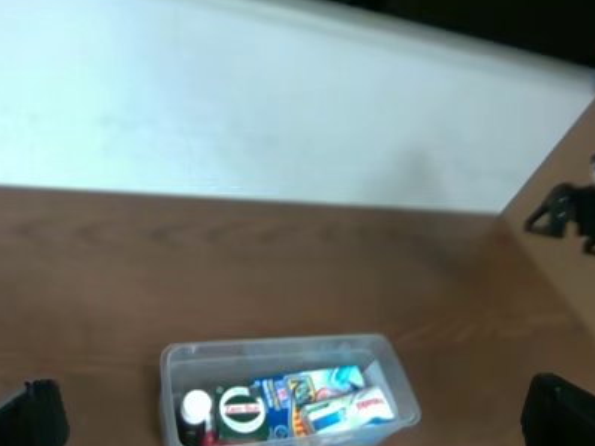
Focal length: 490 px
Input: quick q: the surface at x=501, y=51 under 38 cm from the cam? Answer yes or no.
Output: no
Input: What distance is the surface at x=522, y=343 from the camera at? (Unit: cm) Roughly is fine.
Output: 93 cm
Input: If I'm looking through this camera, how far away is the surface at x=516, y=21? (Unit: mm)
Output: 864 mm
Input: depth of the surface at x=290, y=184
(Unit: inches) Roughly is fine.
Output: 38 in
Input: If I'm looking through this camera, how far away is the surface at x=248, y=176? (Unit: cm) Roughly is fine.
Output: 91 cm
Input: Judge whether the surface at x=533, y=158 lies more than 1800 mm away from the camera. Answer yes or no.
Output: no
